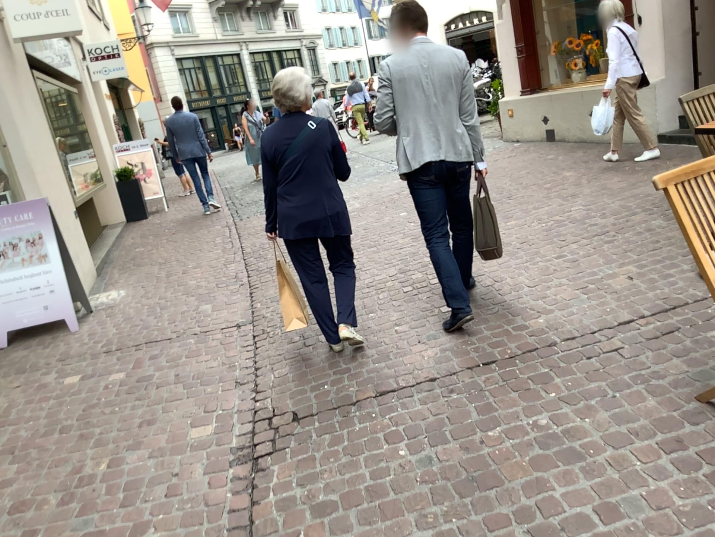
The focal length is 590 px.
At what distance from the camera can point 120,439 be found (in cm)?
303

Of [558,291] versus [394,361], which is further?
[558,291]

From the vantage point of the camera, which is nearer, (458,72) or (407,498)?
(407,498)

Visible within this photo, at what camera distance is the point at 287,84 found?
3.00 metres

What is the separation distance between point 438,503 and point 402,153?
188 centimetres

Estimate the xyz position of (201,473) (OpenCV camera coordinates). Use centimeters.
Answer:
(-67, 91, 263)

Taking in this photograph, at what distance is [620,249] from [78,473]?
3.43 meters

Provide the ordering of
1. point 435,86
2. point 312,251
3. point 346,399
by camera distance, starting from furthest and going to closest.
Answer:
point 312,251
point 435,86
point 346,399

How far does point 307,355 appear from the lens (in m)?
3.58

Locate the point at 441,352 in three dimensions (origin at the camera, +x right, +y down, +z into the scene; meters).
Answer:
(0.48, 0.45, 3.17)

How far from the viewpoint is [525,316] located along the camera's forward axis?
3314 mm

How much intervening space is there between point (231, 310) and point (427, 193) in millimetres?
2074

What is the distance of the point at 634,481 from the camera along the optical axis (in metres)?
1.98

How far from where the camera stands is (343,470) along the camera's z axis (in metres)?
2.43

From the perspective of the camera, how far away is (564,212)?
4.93 meters

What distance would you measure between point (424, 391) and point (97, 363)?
243 centimetres

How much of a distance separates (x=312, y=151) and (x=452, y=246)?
961 millimetres

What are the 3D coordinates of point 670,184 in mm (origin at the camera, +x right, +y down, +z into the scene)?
(1150, -303, 2129)

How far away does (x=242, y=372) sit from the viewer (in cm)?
357

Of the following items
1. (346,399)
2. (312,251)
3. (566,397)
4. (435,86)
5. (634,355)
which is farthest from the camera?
(312,251)

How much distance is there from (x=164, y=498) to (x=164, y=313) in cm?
258

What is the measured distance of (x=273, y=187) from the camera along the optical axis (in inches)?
127

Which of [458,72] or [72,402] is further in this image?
[72,402]
